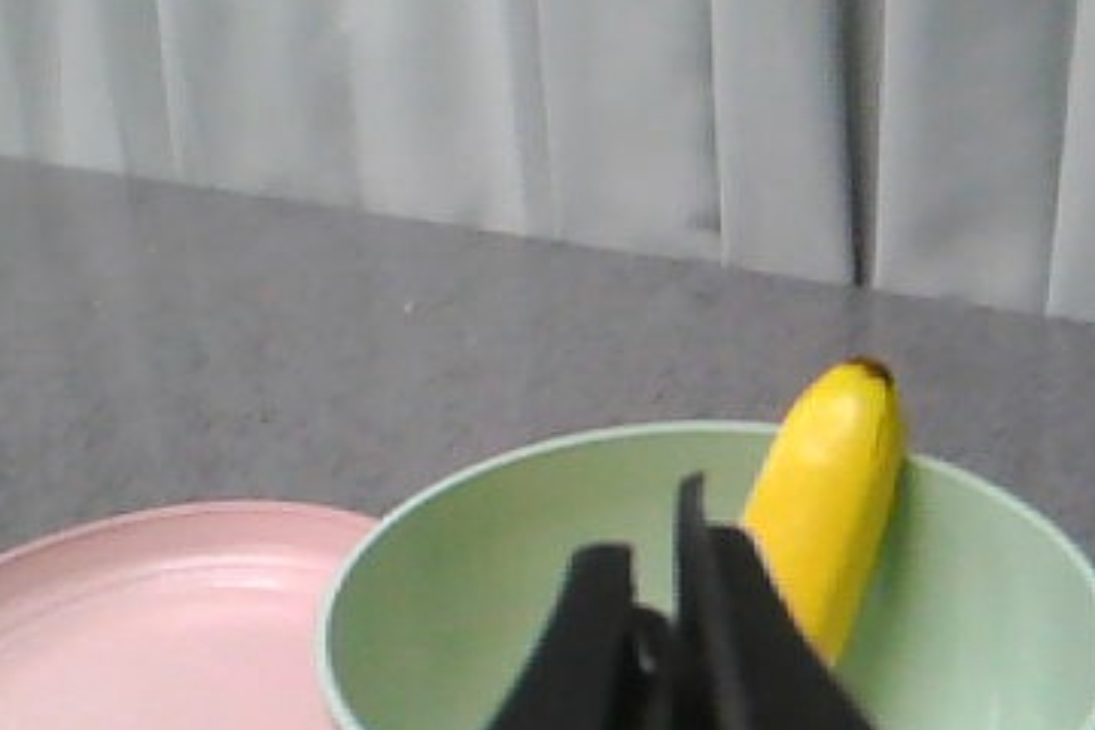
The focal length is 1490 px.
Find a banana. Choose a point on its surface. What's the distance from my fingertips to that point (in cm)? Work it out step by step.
Where the fingertips would meet: pixel (677, 652), depth ≈ 11.7 cm
Banana: pixel (825, 488), depth ≈ 42.4 cm
Ahead = object depth - fingertip depth = 42.4 - 11.7 = 30.7 cm
Right of the fingertips ≈ 5.0 cm
Down from the fingertips ≈ 3.8 cm
Total distance = √(ahead² + right² + down²) = √(30.7² + 5.0² + 3.8²) = 31.3 cm
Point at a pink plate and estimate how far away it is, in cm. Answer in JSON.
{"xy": [89, 725], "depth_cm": 48.2}
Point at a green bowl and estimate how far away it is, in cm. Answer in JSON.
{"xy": [983, 664], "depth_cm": 42.8}
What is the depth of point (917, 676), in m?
0.442
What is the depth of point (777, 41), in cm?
83.4
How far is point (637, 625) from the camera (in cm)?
9.7
